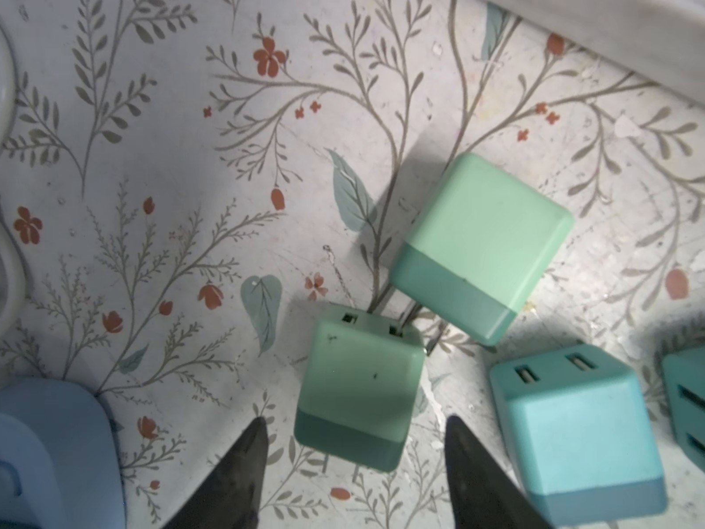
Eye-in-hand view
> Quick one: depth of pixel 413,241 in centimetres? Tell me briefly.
9.3 centimetres.
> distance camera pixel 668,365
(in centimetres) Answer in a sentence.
I'd say 10.6 centimetres.
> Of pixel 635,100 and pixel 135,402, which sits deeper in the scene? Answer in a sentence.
The more distant is pixel 135,402.
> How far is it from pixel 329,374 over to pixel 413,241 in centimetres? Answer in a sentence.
The distance is about 5.3 centimetres.
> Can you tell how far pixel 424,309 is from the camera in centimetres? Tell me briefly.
Somewhere near 12.2 centimetres.
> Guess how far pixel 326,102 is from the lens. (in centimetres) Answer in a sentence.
It's 11.7 centimetres away.
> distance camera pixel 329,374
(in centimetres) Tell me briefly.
Looks like 10.7 centimetres.
